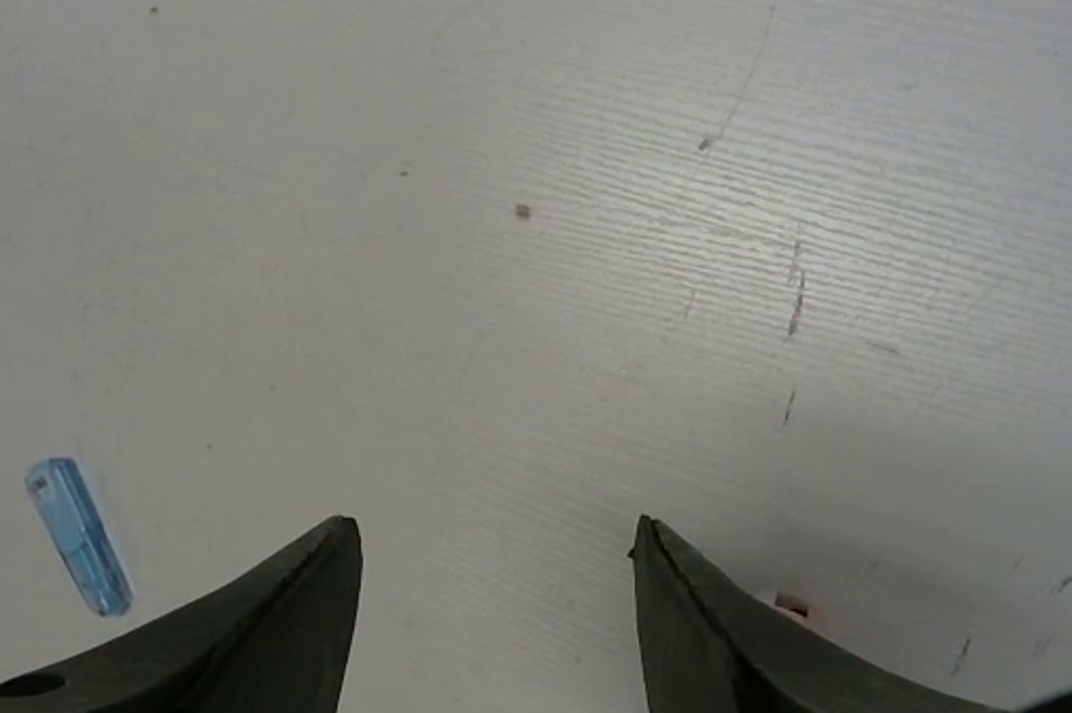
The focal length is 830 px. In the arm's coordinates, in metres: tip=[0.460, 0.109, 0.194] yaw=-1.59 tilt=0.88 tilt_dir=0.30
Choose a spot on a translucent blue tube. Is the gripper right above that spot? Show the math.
Translucent blue tube: pixel (56, 487)
Spot straight below the gripper: (680, 461)
Gap right in the image ~ -0.311 m
Gap up in the image ~ -0.024 m
Image right, in the arm's axes = (cos(yaw), sin(yaw)) = (cos(-1.59), sin(-1.59)) = (-0.019, -1.000)
Image up, in the arm's axes = (-sin(yaw), cos(yaw)) = (1.000, -0.019)
Move = gap right * image right + gap up * image up = -0.311 * (-0.019, -1.000) + (-0.024) * (1.000, -0.019) = (-0.018, 0.311) m
Target = tip + move = (0.460, 0.109) + (-0.018, 0.311) = (0.442, 0.420) m
Length of the move = sqrt((-0.018)**2 + 0.311**2) = 0.312 m
Lined up (within 0.02 m)? 0.312 >= 0.02, so no
